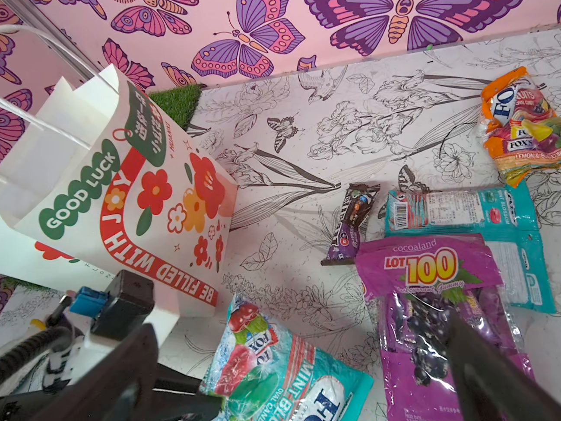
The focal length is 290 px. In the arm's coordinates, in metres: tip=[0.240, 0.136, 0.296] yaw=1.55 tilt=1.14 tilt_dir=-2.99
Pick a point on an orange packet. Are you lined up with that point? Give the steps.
Orange packet: pixel (530, 130)
Spot straight below the gripper: (391, 388)
Gap right in the picture ≈ 0.209 m
Gap up in the picture ≈ 0.237 m
Picture right, in the arm's axes = (cos(yaw), sin(yaw)) = (cos(1.55), sin(1.55)) = (0.021, 1.000)
Picture up, in the arm's axes = (-sin(yaw), cos(yaw)) = (-1.000, 0.021)
Move = gap right · picture right + gap up · picture up = 0.209 · (0.021, 1.000) + 0.237 · (-1.000, 0.021) = (-0.233, 0.214) m
Target = tip + move = (0.240, 0.136) + (-0.233, 0.214) = (0.007, 0.350) m
Length of the move = √((-0.233)² + 0.214²) = 0.316 m
Lined up (within 0.02 m)? 0.316 ≥ 0.02, so no
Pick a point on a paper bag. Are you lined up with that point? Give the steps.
Paper bag: pixel (96, 189)
Spot straight below the gripper: (391, 388)
Gap right in the picture ≈ -0.208 m
Gap up in the picture ≈ 0.128 m
Picture right, in the arm's axes = (cos(yaw), sin(yaw)) = (cos(1.55), sin(1.55)) = (0.021, 1.000)
Picture up, in the arm's axes = (-sin(yaw), cos(yaw)) = (-1.000, 0.021)
Move = gap right · picture right + gap up · picture up = -0.208 · (0.021, 1.000) + 0.128 · (-1.000, 0.021) = (-0.132, -0.205) m
Target = tip + move = (0.240, 0.136) + (-0.132, -0.205) = (0.108, -0.069) m
Length of the move = √((-0.132)² + (-0.205)²) = 0.244 m
Lined up (within 0.02 m)? 0.244 ≥ 0.02, so no
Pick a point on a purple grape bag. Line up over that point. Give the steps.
Purple grape bag: pixel (419, 331)
Spot straight below the gripper: (391, 388)
Gap right in the picture ≈ 0.036 m
Gap up in the picture ≈ 0.040 m
Picture right, in the arm's axes = (cos(yaw), sin(yaw)) = (cos(1.55), sin(1.55)) = (0.021, 1.000)
Picture up, in the arm's axes = (-sin(yaw), cos(yaw)) = (-1.000, 0.021)
Move = gap right · picture right + gap up · picture up = 0.036 · (0.021, 1.000) + 0.040 · (-1.000, 0.021) = (-0.039, 0.037) m
Target = tip + move = (0.240, 0.136) + (-0.039, 0.037) = (0.201, 0.173) m
Length of the move = √((-0.039)² + 0.037²) = 0.054 m
Lined up before moving (within 0.02 m)? 0.054 ≥ 0.02, so no
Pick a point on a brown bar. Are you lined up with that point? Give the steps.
Brown bar: pixel (356, 224)
Spot straight below the gripper: (391, 388)
Gap right in the picture ≈ -0.019 m
Gap up in the picture ≈ 0.176 m
Picture right, in the arm's axes = (cos(yaw), sin(yaw)) = (cos(1.55), sin(1.55)) = (0.021, 1.000)
Picture up, in the arm's axes = (-sin(yaw), cos(yaw)) = (-1.000, 0.021)
Move = gap right · picture right + gap up · picture up = -0.019 · (0.021, 1.000) + 0.176 · (-1.000, 0.021) = (-0.176, -0.015) m
Target = tip + move = (0.240, 0.136) + (-0.176, -0.015) = (0.064, 0.121) m
Length of the move = √((-0.176)² + (-0.015)²) = 0.177 m
Lined up (within 0.02 m)? 0.177 ≥ 0.02, so no
